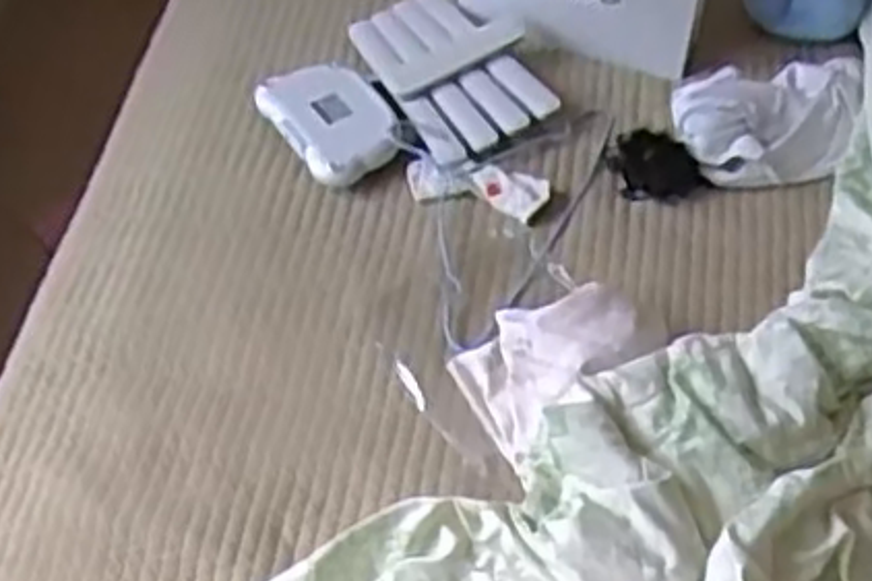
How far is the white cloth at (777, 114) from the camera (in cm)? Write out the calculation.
Edges: (672, 125), (859, 109)
True size ~ 20.8 cm
Size in pixels = sqrt((859 - 672)**2 + (125 - 109)**2) = 188 px
Focal length ~ 1280 px
Depth = focal length * true size / size in pixels = 1280 * 20.8 / 188 = 141.6 cm
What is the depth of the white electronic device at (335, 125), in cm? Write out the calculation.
Edges: (293, 70), (375, 171)
True size ~ 14.3 cm
Size in pixels = sqrt((375 - 293)**2 + (171 - 70)**2) = 130 px
Depth = focal length * true size / size in pixels = 1280 * 14.3 / 130 = 140.8 cm
